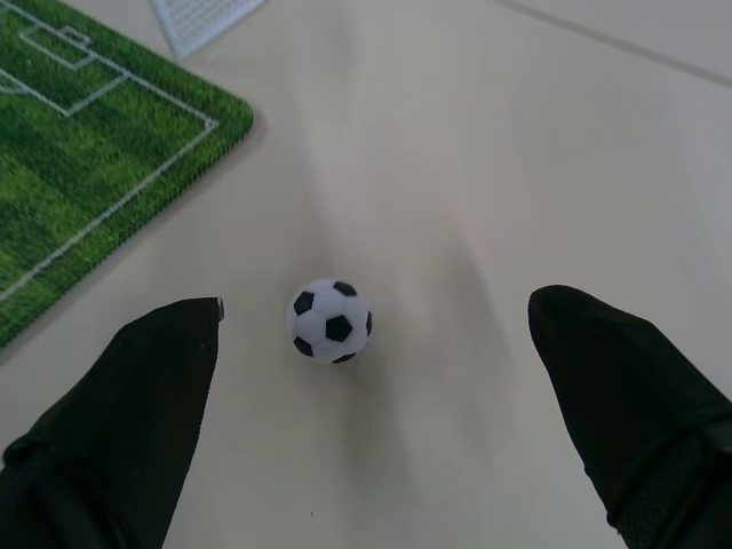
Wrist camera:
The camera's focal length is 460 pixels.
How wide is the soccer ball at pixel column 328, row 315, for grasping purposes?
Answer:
I'd put it at 2.4 cm.
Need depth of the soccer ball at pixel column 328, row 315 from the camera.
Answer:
It's roughly 12.8 cm from the lens.
